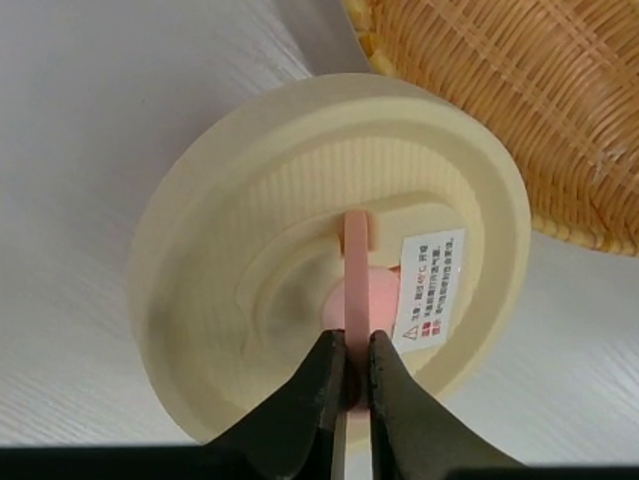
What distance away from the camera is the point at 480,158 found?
15.6cm

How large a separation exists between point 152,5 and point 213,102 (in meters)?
0.038

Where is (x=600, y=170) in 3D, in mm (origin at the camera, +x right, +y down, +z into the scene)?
(130, -32, 268)

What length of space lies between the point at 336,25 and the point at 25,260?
0.146 metres

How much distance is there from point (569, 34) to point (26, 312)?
0.244 meters

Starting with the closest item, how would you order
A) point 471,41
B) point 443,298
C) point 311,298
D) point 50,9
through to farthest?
point 311,298 < point 443,298 < point 50,9 < point 471,41

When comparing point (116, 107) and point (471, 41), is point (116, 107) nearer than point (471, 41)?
Yes

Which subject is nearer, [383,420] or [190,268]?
[383,420]

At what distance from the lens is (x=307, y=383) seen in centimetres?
10.5

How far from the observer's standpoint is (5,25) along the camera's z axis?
205 millimetres

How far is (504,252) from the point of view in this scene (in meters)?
0.175

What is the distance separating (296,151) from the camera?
135 millimetres

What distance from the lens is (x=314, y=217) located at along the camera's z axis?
145 millimetres

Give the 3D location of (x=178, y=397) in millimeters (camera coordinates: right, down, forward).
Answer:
(-35, 39, 146)

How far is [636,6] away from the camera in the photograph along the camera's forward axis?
23.6 centimetres

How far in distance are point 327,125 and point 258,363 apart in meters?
0.065

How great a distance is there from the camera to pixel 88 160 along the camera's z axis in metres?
0.219

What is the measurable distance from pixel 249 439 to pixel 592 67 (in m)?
0.240

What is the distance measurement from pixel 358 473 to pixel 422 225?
67mm

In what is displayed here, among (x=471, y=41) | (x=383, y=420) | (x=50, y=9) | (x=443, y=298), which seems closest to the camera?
(x=383, y=420)

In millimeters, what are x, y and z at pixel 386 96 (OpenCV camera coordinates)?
(15, -33, 137)

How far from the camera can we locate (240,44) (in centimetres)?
22.6

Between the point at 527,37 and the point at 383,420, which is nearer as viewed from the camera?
the point at 383,420
